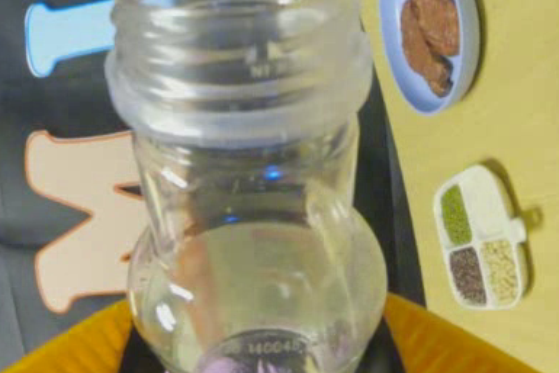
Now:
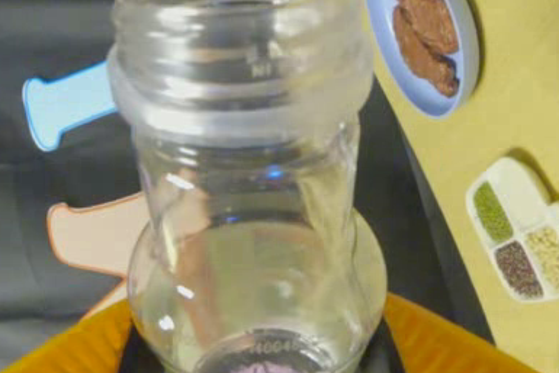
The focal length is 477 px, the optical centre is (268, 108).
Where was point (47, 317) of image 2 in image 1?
[8, 244]
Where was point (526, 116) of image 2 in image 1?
[507, 131]
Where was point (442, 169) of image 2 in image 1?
[418, 164]
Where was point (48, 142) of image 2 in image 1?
[41, 69]
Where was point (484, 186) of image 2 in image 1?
[453, 188]
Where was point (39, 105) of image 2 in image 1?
[40, 31]
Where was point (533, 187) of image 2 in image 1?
[499, 200]
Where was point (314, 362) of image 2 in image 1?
moved
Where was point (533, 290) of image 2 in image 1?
[478, 298]
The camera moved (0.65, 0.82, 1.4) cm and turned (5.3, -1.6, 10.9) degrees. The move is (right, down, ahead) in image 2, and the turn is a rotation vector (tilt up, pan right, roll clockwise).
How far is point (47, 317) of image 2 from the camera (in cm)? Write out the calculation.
Same point in image 1: (8, 244)
Lens distortion: too large to triangulate
Depth ≈ 72.4 cm
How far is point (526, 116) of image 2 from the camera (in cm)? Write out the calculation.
Same point in image 1: (507, 131)
Lens distortion: too large to triangulate
Depth ≈ 37.3 cm
